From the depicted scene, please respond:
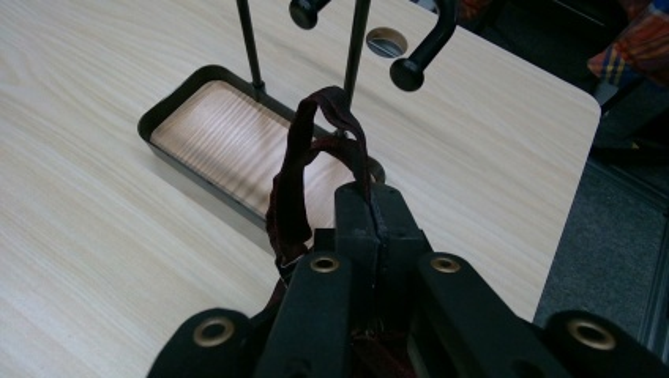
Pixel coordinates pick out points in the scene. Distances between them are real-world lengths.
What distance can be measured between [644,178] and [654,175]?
0.138ft

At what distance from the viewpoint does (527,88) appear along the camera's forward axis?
1.298ft

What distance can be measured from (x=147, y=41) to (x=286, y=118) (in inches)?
7.25

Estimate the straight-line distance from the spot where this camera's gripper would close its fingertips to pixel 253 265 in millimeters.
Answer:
189

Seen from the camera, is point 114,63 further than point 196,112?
Yes

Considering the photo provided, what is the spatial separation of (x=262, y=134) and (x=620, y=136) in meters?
1.46

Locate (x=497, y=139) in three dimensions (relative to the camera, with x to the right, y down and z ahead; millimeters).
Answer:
(172, -52, 359)

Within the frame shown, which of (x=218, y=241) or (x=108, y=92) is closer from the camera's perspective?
(x=218, y=241)

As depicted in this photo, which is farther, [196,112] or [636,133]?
[636,133]

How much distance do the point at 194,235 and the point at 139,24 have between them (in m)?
0.26

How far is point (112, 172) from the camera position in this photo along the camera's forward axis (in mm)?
299

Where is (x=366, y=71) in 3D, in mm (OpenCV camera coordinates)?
(36, -130, 379)

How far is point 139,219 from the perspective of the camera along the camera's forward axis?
284 mm

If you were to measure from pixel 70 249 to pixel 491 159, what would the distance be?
0.38m

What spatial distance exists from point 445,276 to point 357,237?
0.02 metres

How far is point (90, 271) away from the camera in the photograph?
26.3 centimetres

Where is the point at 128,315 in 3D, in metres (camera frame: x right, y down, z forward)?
(-0.152, 0.094, 0.252)

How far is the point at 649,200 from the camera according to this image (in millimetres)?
1146

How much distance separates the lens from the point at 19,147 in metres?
0.30

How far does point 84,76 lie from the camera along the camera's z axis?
13.30 inches

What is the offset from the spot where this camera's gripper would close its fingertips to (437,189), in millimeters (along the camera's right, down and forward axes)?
(90, -5, 214)

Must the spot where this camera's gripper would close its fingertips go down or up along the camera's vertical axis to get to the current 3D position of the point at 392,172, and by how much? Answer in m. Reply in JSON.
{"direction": "up", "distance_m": 0.022}

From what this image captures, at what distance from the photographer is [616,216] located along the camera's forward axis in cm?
110.9

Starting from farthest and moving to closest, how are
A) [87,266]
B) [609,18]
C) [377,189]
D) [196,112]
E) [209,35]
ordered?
1. [609,18]
2. [209,35]
3. [196,112]
4. [87,266]
5. [377,189]

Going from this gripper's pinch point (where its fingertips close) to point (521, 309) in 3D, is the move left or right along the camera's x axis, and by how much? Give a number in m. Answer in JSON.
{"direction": "right", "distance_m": 0.149}

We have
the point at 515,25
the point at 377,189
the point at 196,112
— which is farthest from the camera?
the point at 515,25

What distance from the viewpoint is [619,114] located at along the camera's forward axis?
4.244 ft
